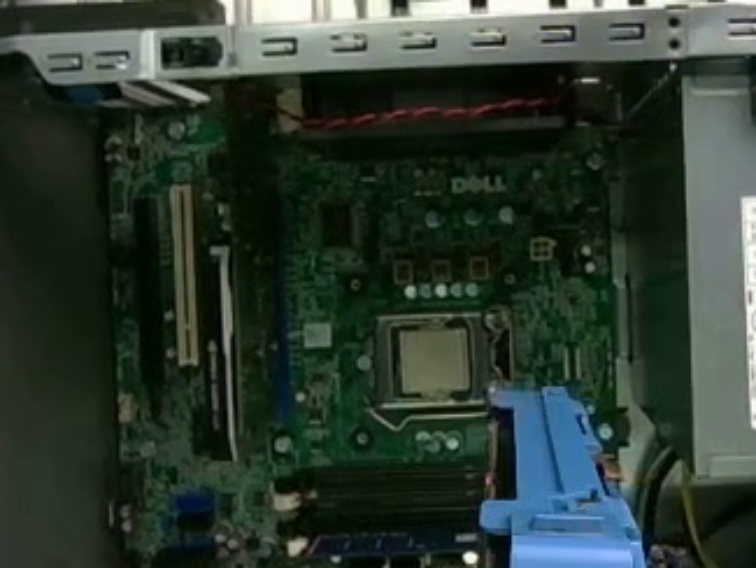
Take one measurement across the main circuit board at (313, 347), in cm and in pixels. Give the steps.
Actual size ≈ 24.3 cm
Edges: (117, 354), (616, 337)
Apparent size = √((616 - 117)² + (354 - 337)²) = 499 px
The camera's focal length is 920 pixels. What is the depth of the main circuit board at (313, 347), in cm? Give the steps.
Distance from the camera = focal length · actual size / apparent size = 920 · 24.3 / 499 = 44.8 cm
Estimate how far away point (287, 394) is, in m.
0.442
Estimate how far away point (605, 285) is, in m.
0.447
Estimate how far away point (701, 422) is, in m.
0.307
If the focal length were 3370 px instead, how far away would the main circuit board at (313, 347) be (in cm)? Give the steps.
Distance from the camera = focal length · actual size / apparent size = 3370 · 24.3 / 499 = 164.1 cm
